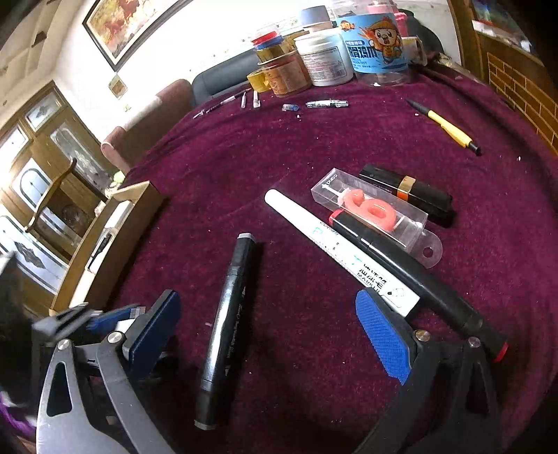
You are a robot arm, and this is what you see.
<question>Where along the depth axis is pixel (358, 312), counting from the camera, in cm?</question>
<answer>about 10.2 cm</answer>
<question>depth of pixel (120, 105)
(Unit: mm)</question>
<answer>about 1857 mm</answer>
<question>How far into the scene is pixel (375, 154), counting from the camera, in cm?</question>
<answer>about 17.5 cm</answer>
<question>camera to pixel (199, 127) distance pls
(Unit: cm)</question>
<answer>about 46.8 cm</answer>
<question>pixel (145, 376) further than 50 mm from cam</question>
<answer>yes</answer>
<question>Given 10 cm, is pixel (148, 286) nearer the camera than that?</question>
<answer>no</answer>
